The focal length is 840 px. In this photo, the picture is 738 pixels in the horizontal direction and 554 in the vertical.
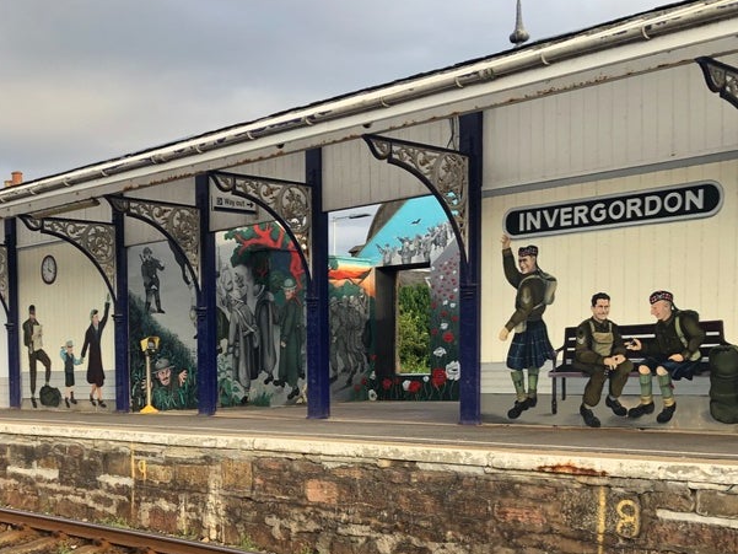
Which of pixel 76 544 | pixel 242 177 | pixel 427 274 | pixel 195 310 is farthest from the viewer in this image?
pixel 427 274

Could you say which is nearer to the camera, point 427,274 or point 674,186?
point 674,186

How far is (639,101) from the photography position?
378 inches

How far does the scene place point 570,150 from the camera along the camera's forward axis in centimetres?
1019

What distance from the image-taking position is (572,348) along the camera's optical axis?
1019 cm

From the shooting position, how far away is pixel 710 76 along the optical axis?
24.4 ft

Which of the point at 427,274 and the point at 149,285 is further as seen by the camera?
the point at 427,274

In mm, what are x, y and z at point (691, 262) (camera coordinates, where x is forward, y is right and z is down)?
(9278, 3577, -163)

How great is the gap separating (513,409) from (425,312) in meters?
11.3

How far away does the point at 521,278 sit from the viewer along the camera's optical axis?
35.1 feet

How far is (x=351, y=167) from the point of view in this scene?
12.9m

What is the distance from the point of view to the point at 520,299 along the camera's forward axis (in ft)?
35.1

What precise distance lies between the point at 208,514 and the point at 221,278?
960 cm

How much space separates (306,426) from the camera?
11610 millimetres

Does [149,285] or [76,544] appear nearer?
[76,544]

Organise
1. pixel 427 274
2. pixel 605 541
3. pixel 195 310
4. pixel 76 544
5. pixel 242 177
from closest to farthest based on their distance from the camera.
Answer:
pixel 605 541, pixel 76 544, pixel 242 177, pixel 195 310, pixel 427 274

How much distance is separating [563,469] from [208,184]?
409 inches

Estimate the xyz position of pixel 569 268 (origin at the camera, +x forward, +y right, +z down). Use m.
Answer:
(10.26, 2.45, -0.11)

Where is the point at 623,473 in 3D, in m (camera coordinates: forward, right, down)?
(6.11, 1.86, 1.44)

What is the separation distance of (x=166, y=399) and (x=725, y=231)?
39.9ft

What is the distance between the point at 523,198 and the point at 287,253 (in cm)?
945

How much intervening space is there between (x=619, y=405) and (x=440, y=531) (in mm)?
3649

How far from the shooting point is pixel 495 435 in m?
9.50
